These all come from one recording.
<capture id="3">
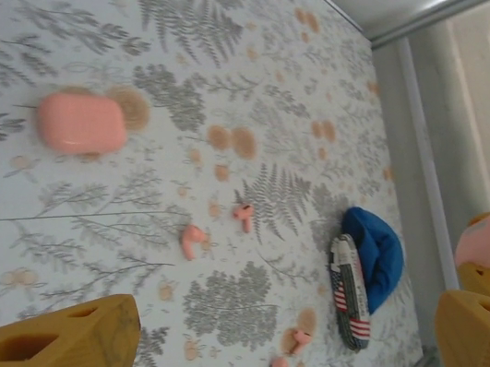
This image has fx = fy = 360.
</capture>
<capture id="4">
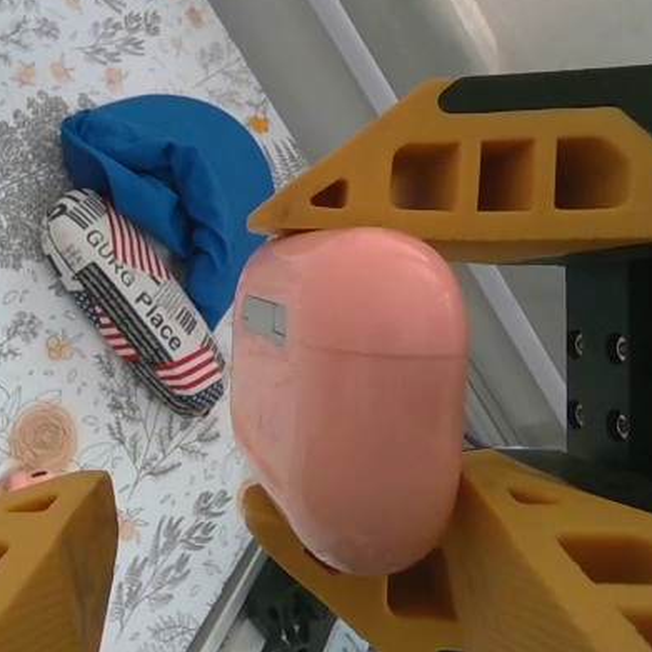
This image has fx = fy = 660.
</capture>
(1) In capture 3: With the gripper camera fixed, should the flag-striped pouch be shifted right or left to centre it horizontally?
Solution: left
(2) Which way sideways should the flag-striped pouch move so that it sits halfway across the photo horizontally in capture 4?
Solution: right
